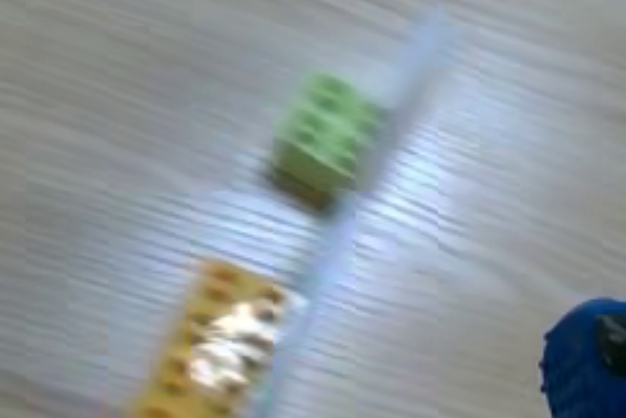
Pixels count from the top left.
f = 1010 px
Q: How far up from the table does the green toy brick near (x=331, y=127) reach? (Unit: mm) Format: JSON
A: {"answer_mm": 20}
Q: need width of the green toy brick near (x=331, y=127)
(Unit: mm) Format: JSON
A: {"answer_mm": 28}
